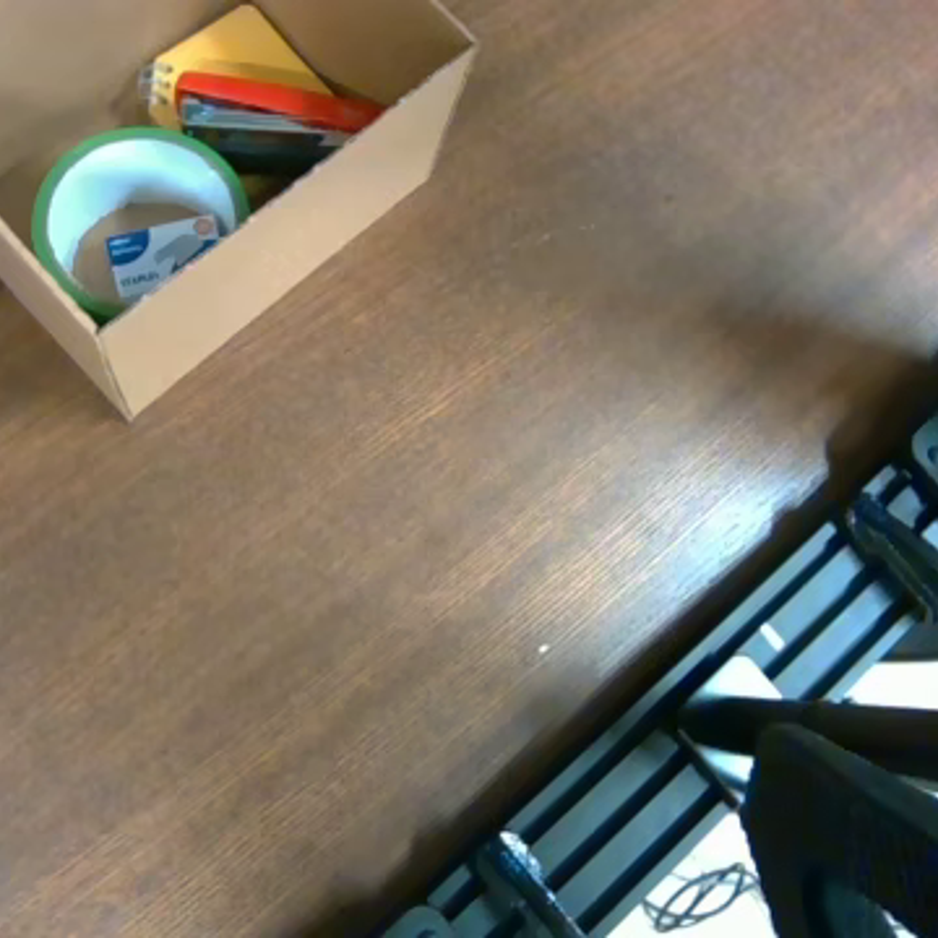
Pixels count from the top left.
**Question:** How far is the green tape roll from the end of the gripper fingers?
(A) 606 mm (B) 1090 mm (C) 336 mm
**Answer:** C

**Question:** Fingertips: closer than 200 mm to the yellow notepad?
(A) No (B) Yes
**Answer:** A

